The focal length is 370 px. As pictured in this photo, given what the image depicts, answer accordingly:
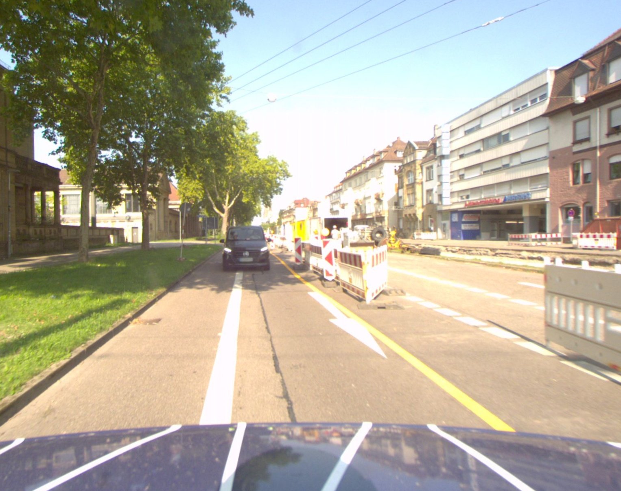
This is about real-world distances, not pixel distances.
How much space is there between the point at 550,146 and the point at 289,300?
3817 cm

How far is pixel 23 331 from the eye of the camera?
204 inches

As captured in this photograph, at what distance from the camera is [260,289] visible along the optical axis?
10.8m

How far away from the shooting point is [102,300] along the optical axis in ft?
26.5

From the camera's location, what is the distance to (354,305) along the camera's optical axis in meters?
8.25

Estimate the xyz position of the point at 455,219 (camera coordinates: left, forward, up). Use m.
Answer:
(-18.41, 53.87, 3.49)

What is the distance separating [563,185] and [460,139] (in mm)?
17380

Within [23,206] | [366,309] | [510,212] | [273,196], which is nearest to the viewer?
[366,309]

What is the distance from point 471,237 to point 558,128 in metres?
18.0

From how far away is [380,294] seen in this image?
8926 mm

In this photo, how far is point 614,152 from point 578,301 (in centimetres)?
3543

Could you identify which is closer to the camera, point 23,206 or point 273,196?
point 23,206

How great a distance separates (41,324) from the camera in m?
5.59

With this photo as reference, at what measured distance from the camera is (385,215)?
78.0 metres

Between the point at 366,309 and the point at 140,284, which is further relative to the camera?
the point at 140,284

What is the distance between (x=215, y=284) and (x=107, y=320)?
5.61m

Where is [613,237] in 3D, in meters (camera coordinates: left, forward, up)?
(-17.92, 26.65, 0.51)

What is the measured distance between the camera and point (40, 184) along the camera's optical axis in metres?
19.4

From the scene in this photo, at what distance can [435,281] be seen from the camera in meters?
11.7

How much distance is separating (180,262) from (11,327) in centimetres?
1170

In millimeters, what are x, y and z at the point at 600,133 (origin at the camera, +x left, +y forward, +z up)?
(-22087, 33875, 8842)

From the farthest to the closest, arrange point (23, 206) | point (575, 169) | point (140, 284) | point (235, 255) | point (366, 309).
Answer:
point (575, 169) > point (23, 206) > point (235, 255) > point (140, 284) > point (366, 309)
